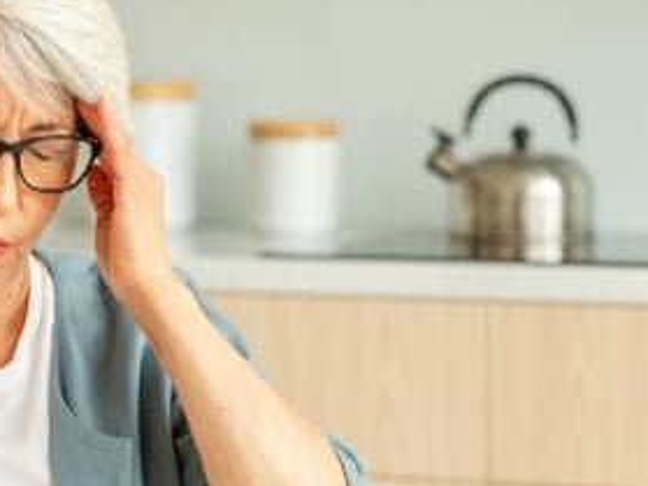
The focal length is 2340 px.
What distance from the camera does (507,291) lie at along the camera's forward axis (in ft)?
9.50

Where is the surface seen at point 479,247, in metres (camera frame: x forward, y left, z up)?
(3.11, -0.21, -0.01)

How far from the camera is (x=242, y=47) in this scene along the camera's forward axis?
3563 millimetres

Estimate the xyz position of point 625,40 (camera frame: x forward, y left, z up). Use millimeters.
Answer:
(3357, -429, 287)

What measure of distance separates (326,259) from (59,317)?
1164 millimetres

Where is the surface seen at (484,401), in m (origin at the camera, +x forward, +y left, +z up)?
(2.92, -0.20, -0.20)

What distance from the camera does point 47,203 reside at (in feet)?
5.79

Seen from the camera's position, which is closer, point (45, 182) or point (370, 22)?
point (45, 182)

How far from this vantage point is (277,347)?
3020 mm

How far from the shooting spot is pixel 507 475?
2917 millimetres

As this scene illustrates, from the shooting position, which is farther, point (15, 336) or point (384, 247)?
point (384, 247)

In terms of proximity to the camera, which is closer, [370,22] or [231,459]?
[231,459]

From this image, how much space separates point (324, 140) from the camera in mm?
3351

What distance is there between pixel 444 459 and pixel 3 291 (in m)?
1.23

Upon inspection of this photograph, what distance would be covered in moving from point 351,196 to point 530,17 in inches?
15.2

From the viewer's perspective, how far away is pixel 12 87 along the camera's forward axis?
173cm

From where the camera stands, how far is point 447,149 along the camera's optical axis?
128 inches

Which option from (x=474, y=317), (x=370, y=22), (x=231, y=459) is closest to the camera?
(x=231, y=459)

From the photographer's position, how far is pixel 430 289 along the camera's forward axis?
2939 mm

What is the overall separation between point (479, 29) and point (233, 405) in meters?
1.78

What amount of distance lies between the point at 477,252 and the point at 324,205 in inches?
15.0

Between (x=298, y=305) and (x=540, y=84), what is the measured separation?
18.9 inches

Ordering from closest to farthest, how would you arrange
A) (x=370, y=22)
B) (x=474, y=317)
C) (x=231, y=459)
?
(x=231, y=459), (x=474, y=317), (x=370, y=22)
